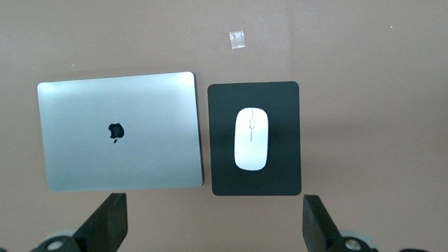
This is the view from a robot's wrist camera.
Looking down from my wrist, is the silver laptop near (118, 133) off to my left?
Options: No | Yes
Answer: Yes
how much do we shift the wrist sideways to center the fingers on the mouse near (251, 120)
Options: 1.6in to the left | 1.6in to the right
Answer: 1.6in to the right
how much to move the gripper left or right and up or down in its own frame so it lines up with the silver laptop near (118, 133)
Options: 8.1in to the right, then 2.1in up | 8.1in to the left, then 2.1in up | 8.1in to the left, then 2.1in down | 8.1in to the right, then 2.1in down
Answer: 8.1in to the left, then 2.1in down
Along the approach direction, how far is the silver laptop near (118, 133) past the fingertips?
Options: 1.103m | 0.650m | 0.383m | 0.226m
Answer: 0.383m
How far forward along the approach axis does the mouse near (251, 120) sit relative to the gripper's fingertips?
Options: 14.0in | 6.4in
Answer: 14.0in
